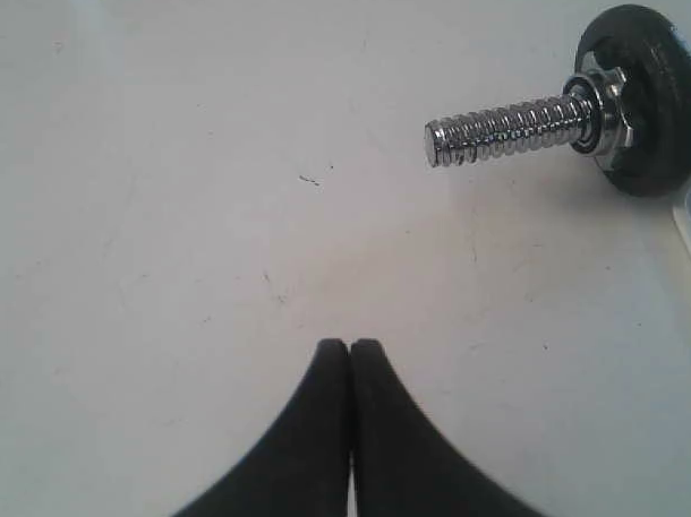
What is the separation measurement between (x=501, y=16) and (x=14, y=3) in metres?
0.41

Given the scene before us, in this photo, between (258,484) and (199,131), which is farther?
(199,131)

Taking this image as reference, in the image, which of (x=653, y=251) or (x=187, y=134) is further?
(x=187, y=134)

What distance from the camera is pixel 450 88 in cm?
36.6

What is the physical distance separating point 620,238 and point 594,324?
0.05 m

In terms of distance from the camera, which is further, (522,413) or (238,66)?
(238,66)

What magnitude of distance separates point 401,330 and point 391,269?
0.03 metres

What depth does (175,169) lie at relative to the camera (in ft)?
1.11

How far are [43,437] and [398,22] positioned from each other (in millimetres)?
353

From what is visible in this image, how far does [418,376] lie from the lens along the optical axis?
0.817 ft

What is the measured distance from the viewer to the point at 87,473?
236 millimetres

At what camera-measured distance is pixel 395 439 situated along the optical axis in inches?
3.13

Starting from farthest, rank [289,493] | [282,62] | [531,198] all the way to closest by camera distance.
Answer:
1. [282,62]
2. [531,198]
3. [289,493]

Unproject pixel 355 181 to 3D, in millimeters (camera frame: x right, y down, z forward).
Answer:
(6, -45, 320)

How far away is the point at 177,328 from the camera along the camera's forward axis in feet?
0.89

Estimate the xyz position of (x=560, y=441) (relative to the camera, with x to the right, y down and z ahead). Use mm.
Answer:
(85, 73, 228)

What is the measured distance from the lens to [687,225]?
0.906ft

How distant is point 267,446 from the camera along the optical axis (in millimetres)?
79

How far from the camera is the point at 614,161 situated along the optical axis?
0.27m

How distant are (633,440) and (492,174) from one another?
0.15 metres

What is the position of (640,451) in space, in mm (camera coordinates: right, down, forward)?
(115, 75, 224)

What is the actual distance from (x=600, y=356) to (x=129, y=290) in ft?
0.74

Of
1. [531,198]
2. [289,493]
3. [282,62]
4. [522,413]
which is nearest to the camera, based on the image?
[289,493]
